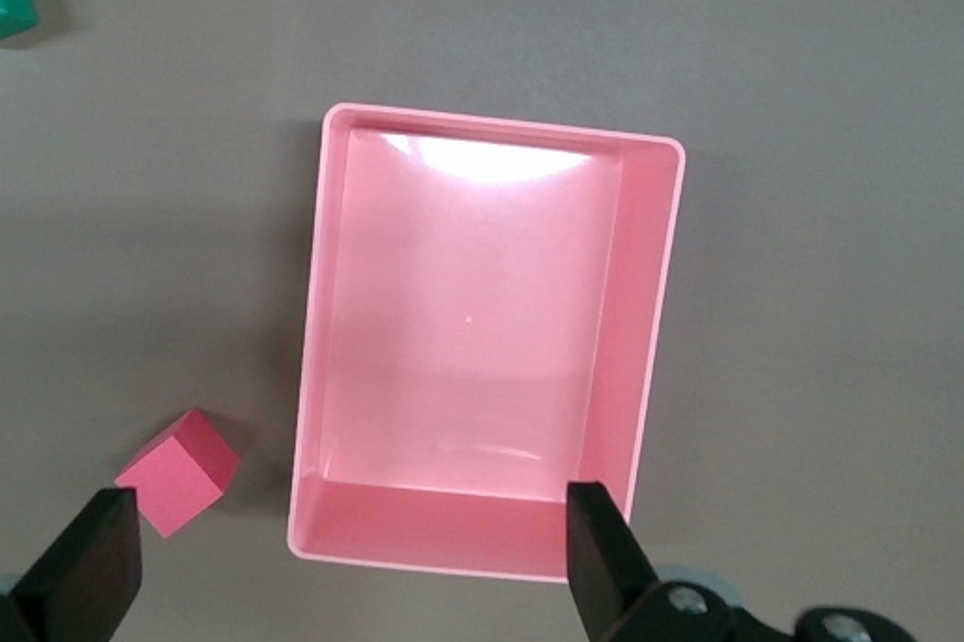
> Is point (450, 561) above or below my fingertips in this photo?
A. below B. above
A
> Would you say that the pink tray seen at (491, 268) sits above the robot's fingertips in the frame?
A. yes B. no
A
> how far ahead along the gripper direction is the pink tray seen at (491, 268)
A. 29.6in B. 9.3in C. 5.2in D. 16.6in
D
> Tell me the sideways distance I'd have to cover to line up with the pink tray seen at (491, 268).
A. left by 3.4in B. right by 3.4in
B
